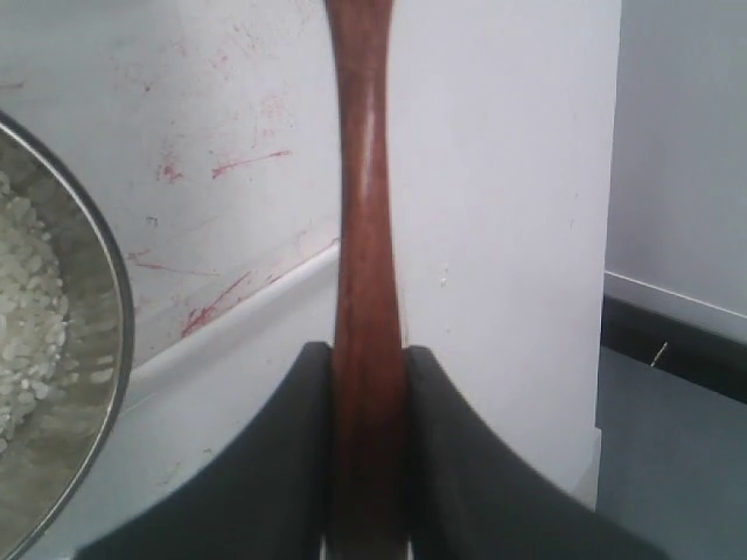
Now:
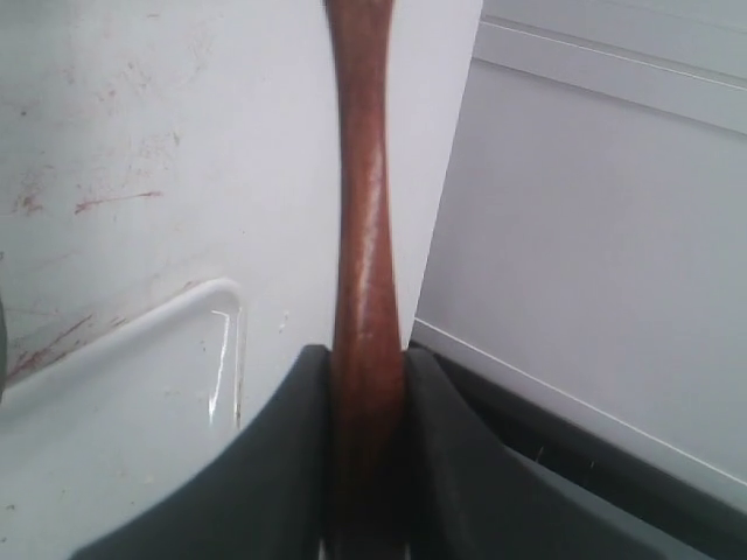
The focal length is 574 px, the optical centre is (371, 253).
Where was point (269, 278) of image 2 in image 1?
[417, 229]
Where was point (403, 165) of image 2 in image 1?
[554, 92]
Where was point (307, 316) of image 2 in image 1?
[468, 267]
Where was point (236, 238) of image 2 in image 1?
hidden
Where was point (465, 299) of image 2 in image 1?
[670, 244]
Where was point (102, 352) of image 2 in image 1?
[263, 308]
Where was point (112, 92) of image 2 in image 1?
[224, 57]
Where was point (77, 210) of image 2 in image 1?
[214, 175]
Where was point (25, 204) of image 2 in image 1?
[166, 173]
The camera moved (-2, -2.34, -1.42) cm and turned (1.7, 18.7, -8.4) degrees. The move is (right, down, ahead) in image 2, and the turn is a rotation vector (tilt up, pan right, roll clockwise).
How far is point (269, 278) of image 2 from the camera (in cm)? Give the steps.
Same point in image 1: (417, 229)
Lens distortion: small
Without the rotation = (417, 229) rotated by (-1.7, -18.7, 8.4) degrees = (229, 239)
Disparity in x = 229 - 269 = -40 px
Pixels from centre = 229 - 371 = -142 px
Depth = (focal length · move right - pixels from centre · move ahead) / disparity = (574 · (-2) - (-142) · (-1.42)) / (-40) = (-1148 - 201.64) / (-40) = -1349.64 / (-40) = 33.7 cm
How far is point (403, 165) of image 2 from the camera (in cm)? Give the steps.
Same point in image 1: (554, 92)
Lens distortion: small
Without the rotation = (554, 92) rotated by (-1.7, -18.7, 8.4) degrees = (380, 132)
Disparity in y = 132 - 165 = -33 px
Pixels from centre = 132 - 253 = -121 px
Depth = (focal length · move down - pixels from centre · move ahead) / disparity = (574 · (-2.34) - (-121) · (-1.42)) / (-33) = (-1343.16 - 171.82) / (-33) = -1514.98 / (-33) = 45.9 cm
